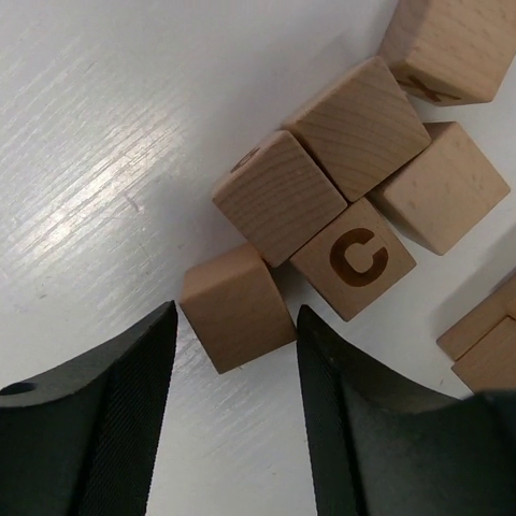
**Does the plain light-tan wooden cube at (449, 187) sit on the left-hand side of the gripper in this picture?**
no

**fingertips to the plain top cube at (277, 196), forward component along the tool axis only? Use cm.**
~1.2 centimeters

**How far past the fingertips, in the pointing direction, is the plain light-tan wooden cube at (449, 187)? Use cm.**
~1.7 centimeters

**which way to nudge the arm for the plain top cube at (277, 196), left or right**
right

